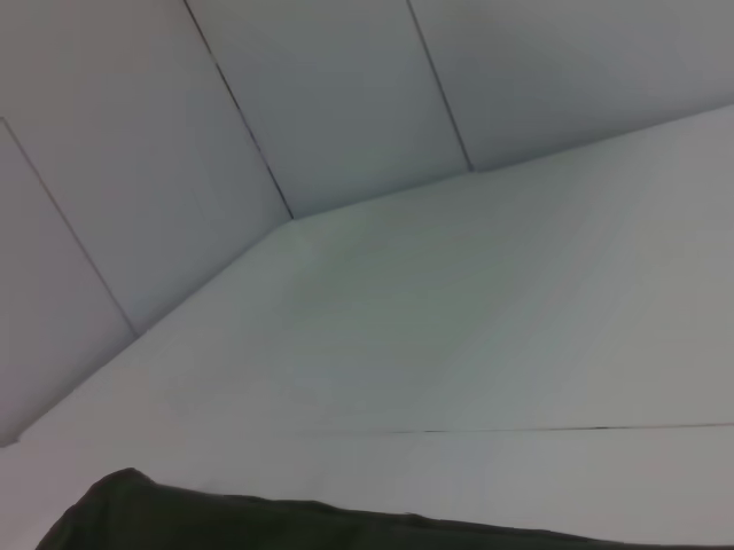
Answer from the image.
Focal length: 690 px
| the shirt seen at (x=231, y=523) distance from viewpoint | 47.4 cm |
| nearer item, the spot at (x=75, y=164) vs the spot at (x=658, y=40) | the spot at (x=658, y=40) |
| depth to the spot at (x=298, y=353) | 69.5 cm |
